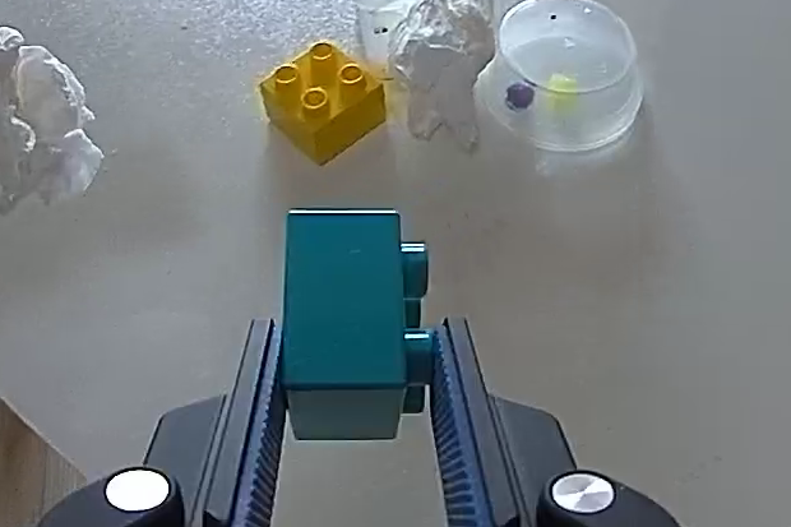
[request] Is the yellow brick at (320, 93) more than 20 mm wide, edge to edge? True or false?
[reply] true
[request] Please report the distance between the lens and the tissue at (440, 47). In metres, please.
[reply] 0.257 m
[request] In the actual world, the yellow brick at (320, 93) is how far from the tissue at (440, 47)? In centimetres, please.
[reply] 4.3 cm
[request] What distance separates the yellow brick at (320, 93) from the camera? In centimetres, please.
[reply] 26.3 cm
